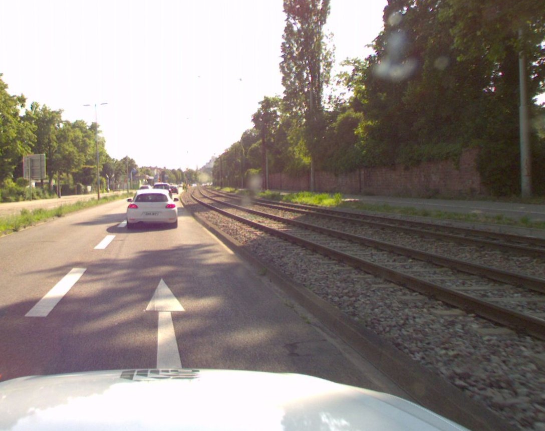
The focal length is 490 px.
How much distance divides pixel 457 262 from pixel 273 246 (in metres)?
3.36

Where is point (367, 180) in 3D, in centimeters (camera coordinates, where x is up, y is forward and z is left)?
(255, 3718, -628)

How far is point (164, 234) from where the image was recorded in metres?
13.7

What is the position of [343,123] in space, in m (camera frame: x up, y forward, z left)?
(7.24, 40.51, -5.17)

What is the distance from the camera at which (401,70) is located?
3210 centimetres

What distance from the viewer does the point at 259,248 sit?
33.7 feet

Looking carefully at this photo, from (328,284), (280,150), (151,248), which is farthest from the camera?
(280,150)

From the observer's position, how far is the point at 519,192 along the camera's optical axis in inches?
915

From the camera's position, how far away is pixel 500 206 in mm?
18301

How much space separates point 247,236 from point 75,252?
4266 mm

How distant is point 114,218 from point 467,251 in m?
14.1

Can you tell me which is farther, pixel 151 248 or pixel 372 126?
pixel 372 126

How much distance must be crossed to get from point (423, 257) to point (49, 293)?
20.3ft

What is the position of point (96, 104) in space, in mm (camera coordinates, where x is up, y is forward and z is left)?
(9558, 40033, 15482)

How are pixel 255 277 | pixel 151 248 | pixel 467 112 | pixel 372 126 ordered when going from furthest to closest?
pixel 372 126
pixel 467 112
pixel 151 248
pixel 255 277

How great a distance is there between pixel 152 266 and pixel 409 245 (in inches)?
186

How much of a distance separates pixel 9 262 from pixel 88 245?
2549mm

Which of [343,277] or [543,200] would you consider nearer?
[343,277]

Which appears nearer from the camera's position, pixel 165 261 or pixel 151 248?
pixel 165 261

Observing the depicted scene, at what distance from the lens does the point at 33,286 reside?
6365 mm

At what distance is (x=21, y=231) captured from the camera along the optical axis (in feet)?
47.0

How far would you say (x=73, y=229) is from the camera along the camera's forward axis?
50.2 ft

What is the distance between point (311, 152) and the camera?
47.6 m
